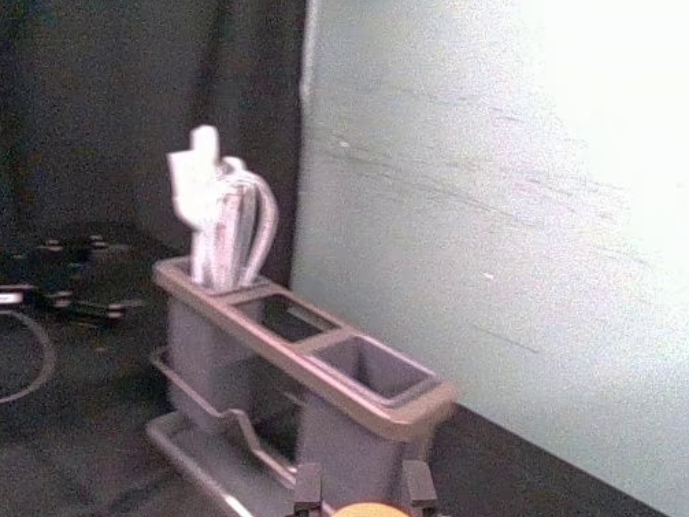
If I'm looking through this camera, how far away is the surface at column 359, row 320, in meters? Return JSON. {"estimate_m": 1.041}
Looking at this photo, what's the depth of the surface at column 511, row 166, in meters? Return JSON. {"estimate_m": 0.803}
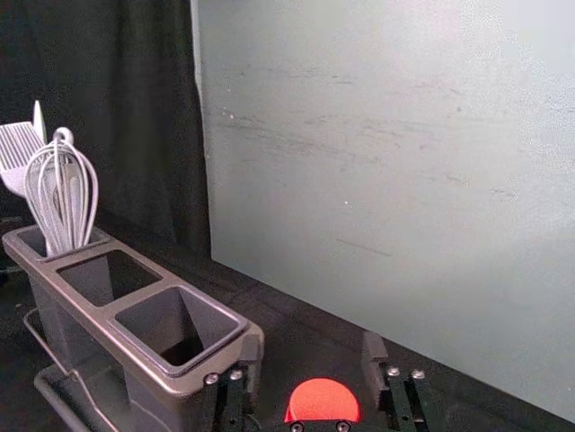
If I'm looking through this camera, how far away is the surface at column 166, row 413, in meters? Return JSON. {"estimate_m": 0.185}
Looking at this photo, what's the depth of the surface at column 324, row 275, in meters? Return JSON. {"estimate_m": 0.840}
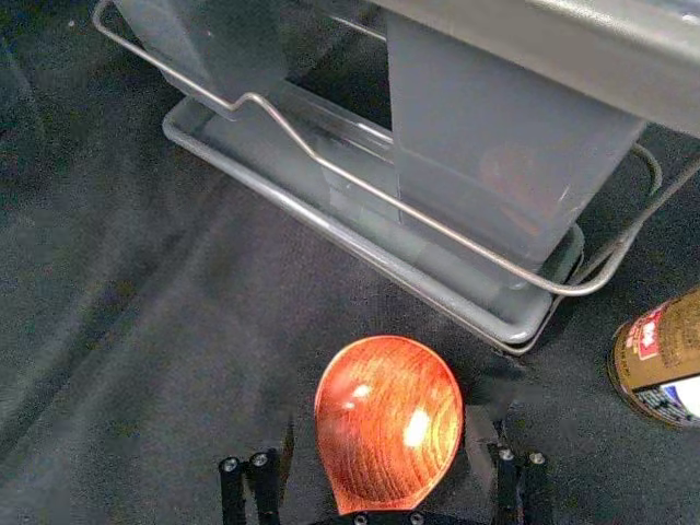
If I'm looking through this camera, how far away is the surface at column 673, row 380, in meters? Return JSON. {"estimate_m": 0.144}
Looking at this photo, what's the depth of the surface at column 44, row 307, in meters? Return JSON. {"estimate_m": 0.237}
